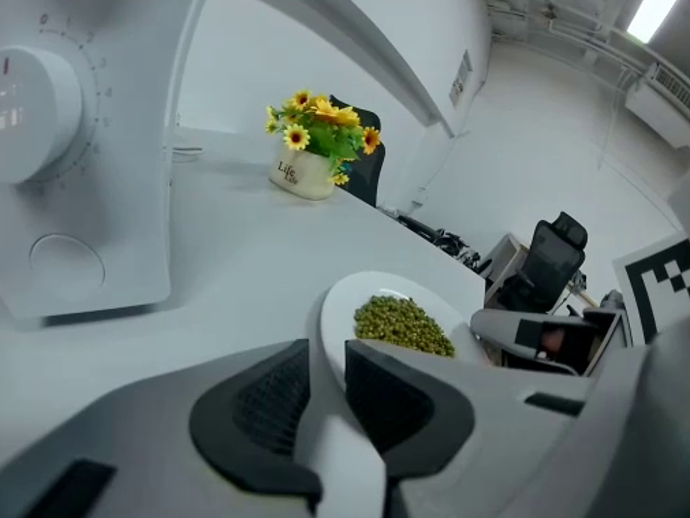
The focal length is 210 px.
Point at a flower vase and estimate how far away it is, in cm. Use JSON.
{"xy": [301, 174], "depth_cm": 33.3}
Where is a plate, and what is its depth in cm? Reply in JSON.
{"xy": [353, 290], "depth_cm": 17.1}
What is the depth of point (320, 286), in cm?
17.5
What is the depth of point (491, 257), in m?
2.170
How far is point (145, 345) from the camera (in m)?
0.082
